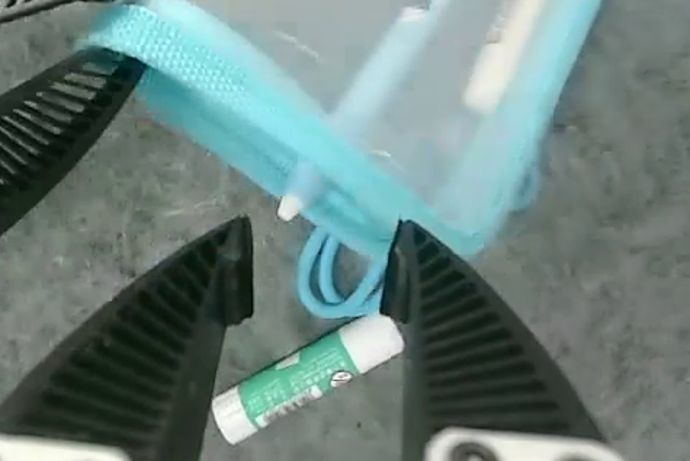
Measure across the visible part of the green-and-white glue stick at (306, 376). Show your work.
Physical size ≈ 2.0 cm
Edge pixels: (293, 352), (318, 398)
Size in the image = sqrt((318 - 293)^2 + (398 - 352)^2) = 52 px
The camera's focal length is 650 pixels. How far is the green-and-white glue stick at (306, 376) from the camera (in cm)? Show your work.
Distance = focal length * physical size / size in the image = 650 * 2.0 / 52 = 25.0 cm
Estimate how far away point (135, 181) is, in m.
0.254
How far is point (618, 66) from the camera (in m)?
0.269
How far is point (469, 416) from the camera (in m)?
0.082
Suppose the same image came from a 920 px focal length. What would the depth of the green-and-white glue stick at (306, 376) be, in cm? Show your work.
Distance = focal length * physical size / size in the image = 920 * 2.0 / 52 = 35.4 cm
